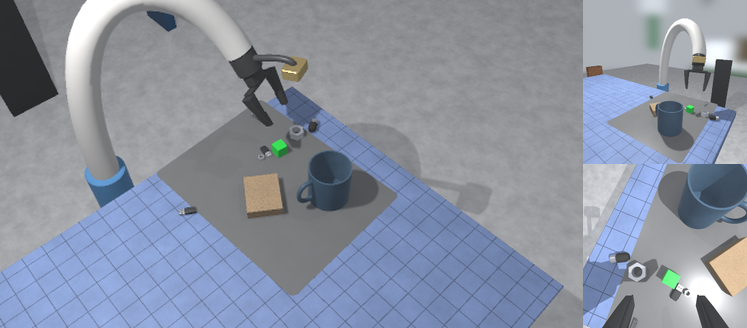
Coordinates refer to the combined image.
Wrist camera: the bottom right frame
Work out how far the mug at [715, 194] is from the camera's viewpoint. I'd estimate 23.6 cm.
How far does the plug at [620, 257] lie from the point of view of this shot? Depth: 21.0 cm.
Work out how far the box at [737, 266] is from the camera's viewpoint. That's 21.2 cm.
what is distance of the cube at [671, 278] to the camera The camera is 20.1 cm from the cube at [671, 278].
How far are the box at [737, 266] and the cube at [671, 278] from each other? ~13.1 cm
